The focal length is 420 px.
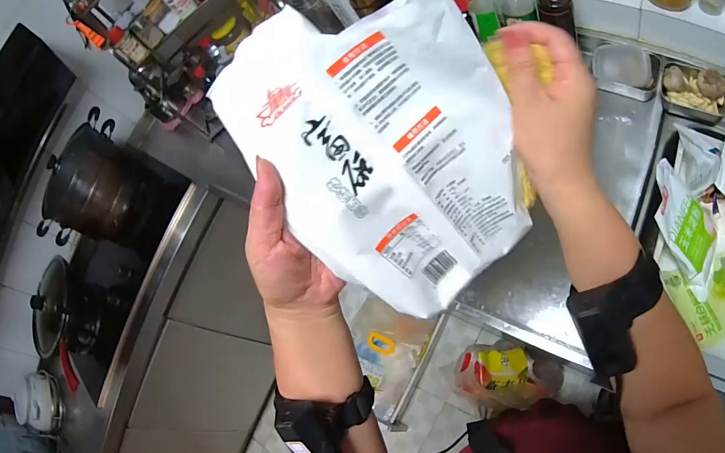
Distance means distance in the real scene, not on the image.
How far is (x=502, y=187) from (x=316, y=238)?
14.1 cm

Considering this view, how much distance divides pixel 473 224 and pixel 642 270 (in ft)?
0.44

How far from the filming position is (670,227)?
0.44m

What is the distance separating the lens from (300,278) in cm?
28.1

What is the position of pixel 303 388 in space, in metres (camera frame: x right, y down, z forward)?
(-0.049, 0.125, 0.307)

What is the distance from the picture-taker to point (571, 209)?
250 millimetres

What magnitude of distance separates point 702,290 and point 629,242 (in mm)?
360

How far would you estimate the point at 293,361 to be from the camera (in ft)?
1.01

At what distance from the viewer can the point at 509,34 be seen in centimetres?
25.2

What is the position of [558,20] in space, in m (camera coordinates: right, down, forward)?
(0.301, -0.336, 0.552)

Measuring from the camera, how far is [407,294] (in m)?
0.31

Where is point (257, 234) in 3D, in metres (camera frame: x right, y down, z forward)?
(-0.067, 0.005, 0.260)

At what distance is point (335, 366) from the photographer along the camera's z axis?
306mm

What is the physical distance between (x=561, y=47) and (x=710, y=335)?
1.538 feet

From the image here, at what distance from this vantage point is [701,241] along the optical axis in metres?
0.44

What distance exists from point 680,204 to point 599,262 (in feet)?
1.14

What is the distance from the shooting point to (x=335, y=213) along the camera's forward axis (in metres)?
0.27
